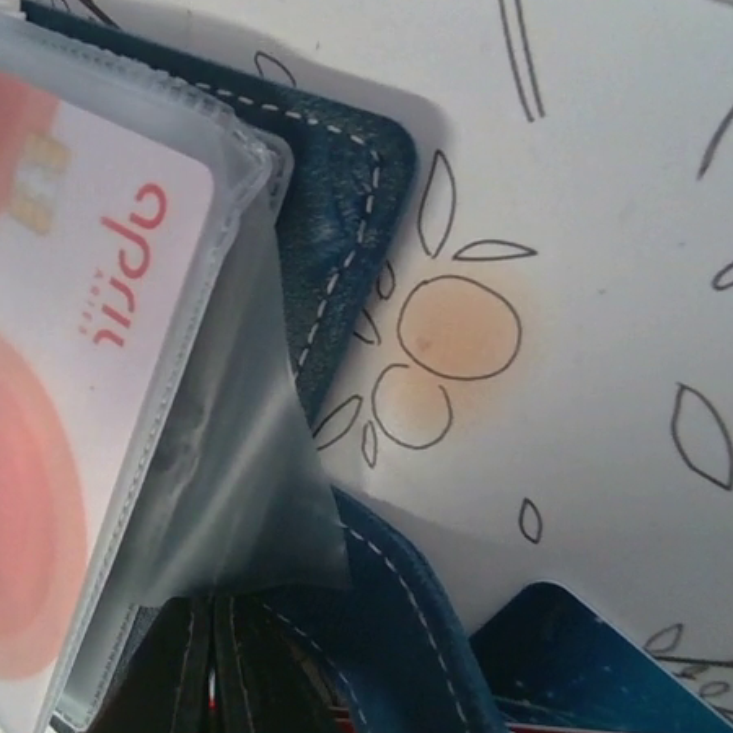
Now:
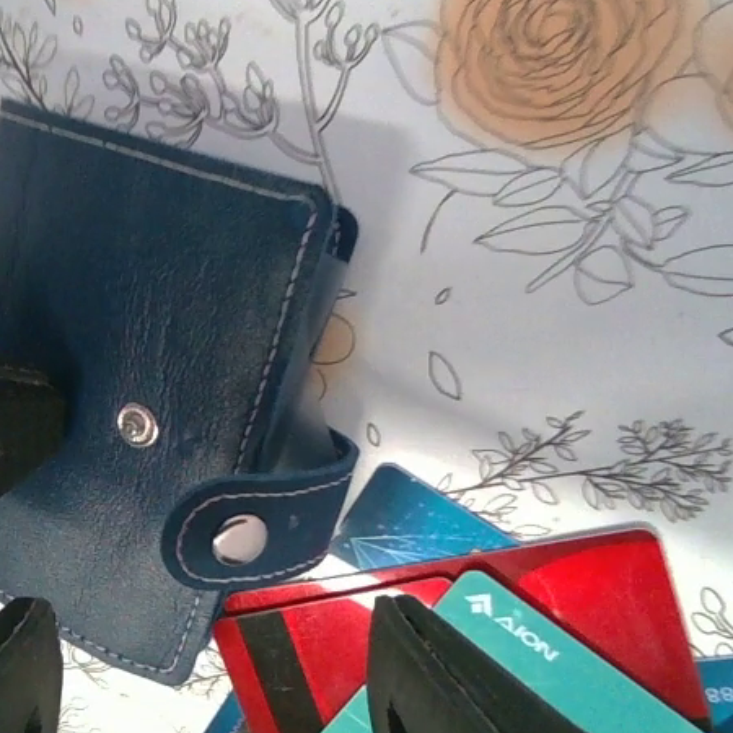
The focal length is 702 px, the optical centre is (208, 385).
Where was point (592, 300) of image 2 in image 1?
out of view
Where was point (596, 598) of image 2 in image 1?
out of view
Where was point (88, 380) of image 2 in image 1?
moved
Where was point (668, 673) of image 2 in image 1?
out of view
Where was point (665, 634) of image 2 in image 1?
out of view
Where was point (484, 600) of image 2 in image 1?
out of view
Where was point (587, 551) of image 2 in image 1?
out of view
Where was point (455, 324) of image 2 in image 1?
out of view
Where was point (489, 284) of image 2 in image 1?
out of view
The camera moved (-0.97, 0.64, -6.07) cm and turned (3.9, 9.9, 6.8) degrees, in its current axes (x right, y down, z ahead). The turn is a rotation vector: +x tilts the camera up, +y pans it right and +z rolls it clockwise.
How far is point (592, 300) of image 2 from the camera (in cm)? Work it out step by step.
Match in image 1: out of view, so can't triangulate
Estimated depth: about 12.0 cm
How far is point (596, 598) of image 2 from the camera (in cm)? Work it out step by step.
Match in image 1: out of view, so can't triangulate
Estimated depth: about 12.7 cm
